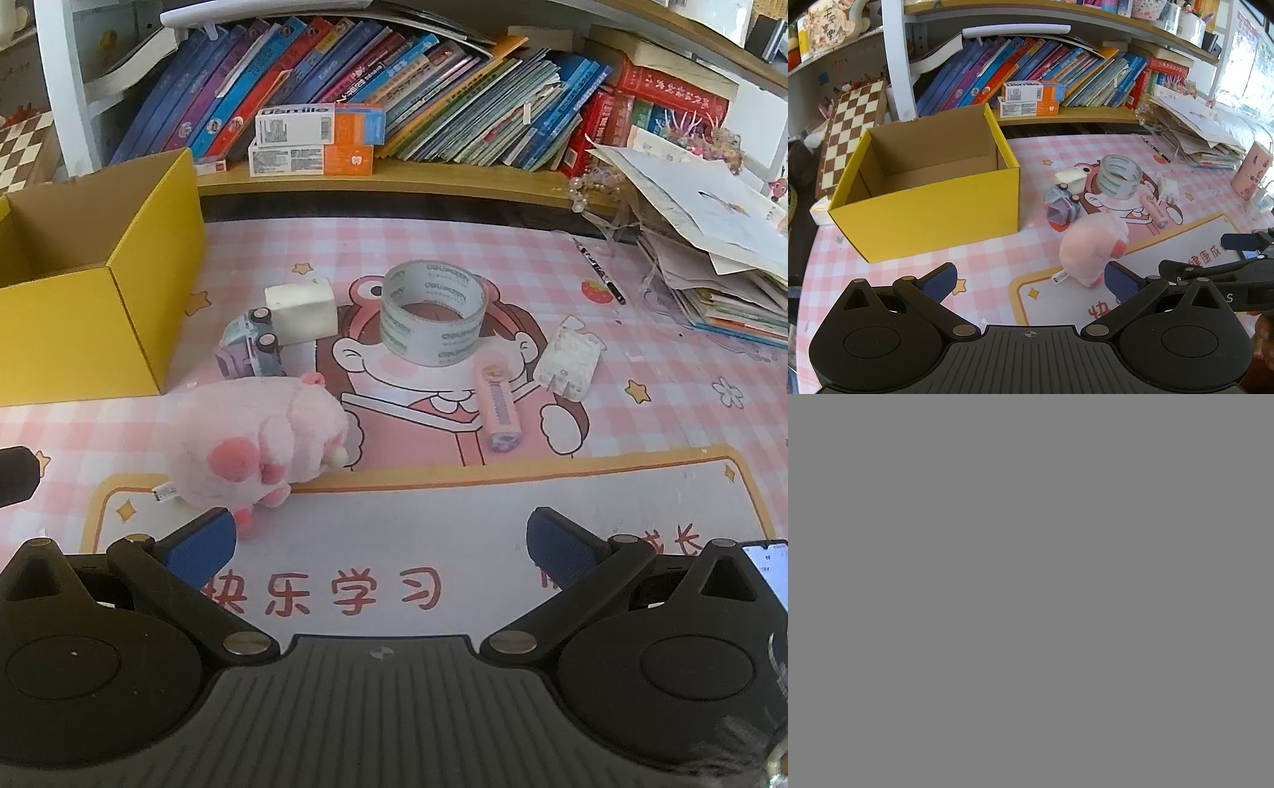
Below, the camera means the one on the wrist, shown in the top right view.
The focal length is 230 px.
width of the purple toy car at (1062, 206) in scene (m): 0.050
